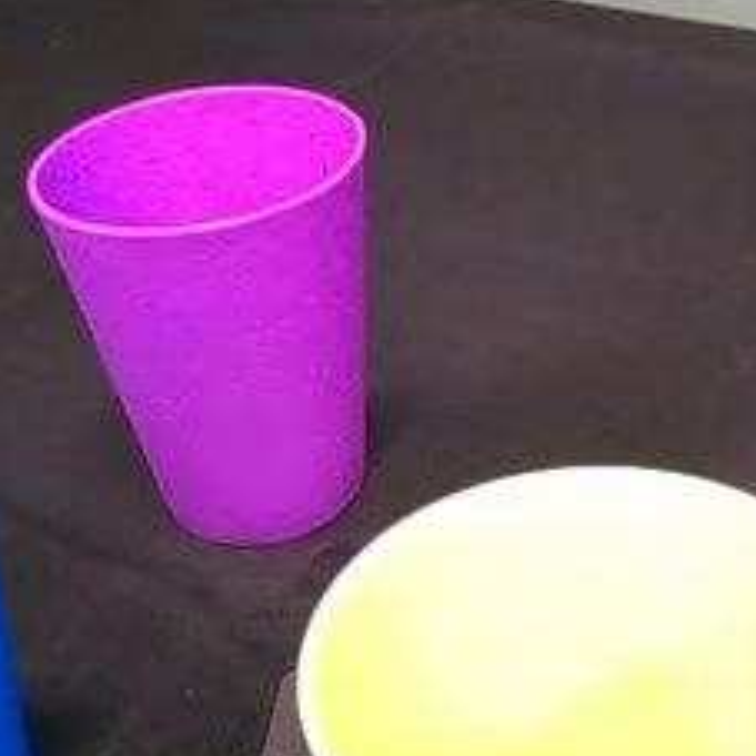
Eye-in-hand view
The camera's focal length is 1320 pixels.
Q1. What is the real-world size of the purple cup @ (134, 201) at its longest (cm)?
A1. It's 9 cm long.

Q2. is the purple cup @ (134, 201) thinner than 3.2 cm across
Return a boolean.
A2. false

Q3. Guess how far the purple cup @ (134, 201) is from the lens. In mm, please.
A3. Looks like 275 mm.

